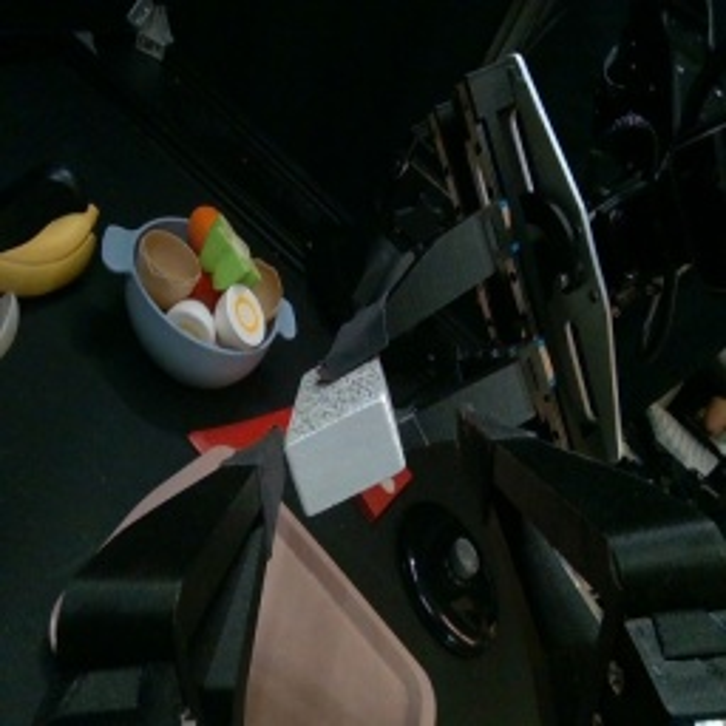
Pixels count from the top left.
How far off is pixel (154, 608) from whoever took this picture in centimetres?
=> 6.9
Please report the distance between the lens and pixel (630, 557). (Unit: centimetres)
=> 7.1
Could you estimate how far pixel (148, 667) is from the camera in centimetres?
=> 6.9
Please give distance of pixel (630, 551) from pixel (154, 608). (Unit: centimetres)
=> 7.7
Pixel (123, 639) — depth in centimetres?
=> 6.8
